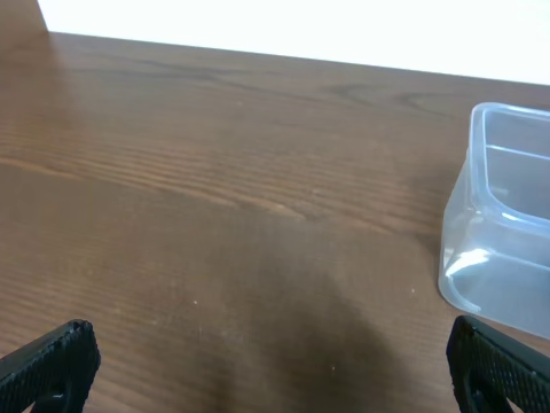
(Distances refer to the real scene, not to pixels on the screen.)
How far is point <494, 305> away from point <473, 160>?
=> 10.0 centimetres
What's the distance to point <444, 152> from the camera position?
=> 41.2 centimetres
Depth estimate for point <473, 160>, please.
=> 23.6 centimetres
Under 60 centimetres from the camera, point <225, 232>? True or false?
=> true
Which is closer to where the photo was taken from, point <544, 250> or point <494, 305>?
=> point <544, 250>
Answer this for the image: point <114, 306> closer to the camera than point <290, 396>? True or false?
=> false
What's the straight distance from point <290, 396> over to point <444, 152>?
=> 31.3 centimetres
Based on this photo, what's the distance between point <544, 250> and point <225, 232>?
=> 21.8 centimetres
